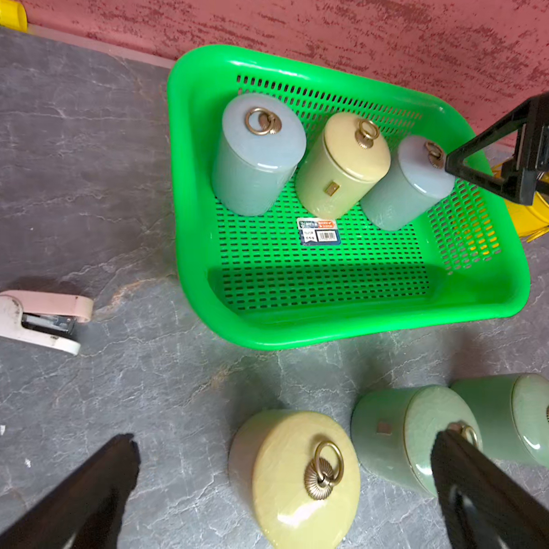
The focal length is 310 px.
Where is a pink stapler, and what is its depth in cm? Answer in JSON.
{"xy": [33, 317], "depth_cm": 23.2}
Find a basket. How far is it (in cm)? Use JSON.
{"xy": [277, 294], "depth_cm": 32.9}
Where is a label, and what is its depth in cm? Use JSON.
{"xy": [317, 231], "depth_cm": 37.6}
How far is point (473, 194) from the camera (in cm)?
38.8
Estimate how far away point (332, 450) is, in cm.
20.7
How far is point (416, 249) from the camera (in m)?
0.427
